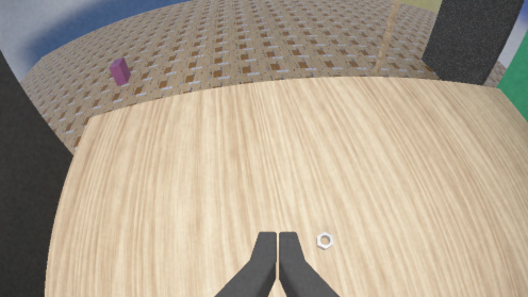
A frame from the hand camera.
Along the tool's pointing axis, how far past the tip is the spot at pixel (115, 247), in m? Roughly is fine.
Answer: 0.08 m in the pointing direction.
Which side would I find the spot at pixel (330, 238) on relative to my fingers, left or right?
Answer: Hmm, right.
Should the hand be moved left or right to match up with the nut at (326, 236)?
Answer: I'm going with right.
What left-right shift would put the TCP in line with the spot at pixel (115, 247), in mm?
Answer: Looks like 192 mm left.
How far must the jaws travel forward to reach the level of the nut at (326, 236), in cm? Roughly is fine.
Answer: 10 cm forward.
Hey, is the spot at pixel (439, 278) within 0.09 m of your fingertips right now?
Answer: No
